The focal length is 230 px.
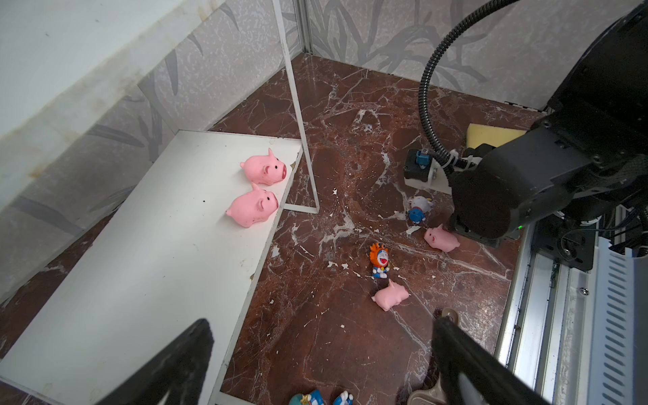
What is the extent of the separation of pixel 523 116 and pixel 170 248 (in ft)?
2.308

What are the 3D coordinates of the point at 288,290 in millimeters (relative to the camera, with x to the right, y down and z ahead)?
(-55, 133, 364)

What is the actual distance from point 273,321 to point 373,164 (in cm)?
33.3

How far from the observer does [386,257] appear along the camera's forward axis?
1.156 ft

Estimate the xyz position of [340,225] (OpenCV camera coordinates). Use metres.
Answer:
(0.031, 0.042, 0.415)

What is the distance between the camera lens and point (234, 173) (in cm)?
28.5

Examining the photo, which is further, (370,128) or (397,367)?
(370,128)

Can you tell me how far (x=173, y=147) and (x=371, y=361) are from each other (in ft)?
1.274

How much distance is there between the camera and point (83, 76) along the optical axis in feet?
0.251

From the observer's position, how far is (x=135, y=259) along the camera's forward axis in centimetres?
23.5

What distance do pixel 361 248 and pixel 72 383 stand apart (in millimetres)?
343

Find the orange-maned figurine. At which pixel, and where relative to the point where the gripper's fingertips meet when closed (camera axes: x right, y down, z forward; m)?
[379, 257], offset (0.088, 0.030, 0.255)

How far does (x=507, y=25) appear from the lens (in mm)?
508

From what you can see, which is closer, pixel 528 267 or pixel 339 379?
pixel 339 379

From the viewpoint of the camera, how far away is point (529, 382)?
277 mm

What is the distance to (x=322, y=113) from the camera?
590 mm

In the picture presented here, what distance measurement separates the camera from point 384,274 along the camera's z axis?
1.129 feet

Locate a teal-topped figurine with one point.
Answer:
[303,399]

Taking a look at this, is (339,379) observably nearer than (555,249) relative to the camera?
Yes
